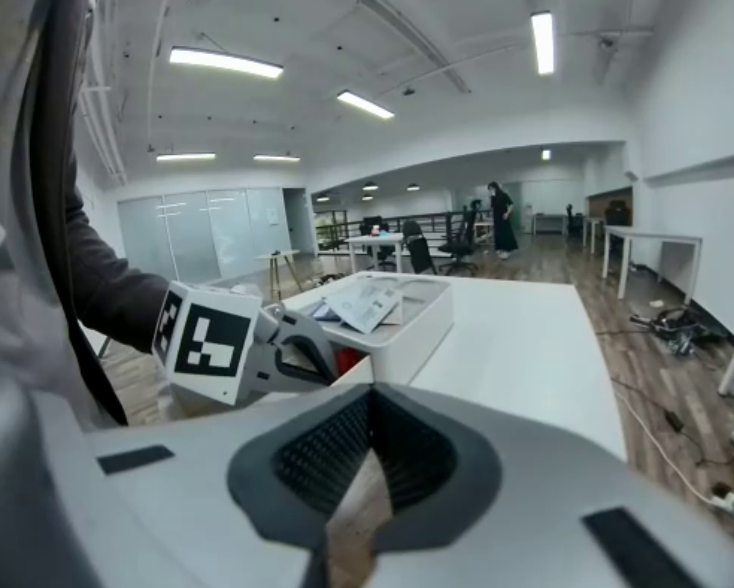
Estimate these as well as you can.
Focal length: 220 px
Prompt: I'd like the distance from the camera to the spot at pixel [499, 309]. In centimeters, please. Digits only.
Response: 46.3

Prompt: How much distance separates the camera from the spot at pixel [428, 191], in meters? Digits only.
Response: 4.881

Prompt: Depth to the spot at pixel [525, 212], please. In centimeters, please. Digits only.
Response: 466.5

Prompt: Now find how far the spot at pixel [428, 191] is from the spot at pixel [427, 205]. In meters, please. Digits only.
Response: 0.325

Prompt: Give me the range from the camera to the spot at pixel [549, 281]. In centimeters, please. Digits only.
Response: 248.9

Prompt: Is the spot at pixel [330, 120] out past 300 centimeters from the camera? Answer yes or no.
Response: Yes.

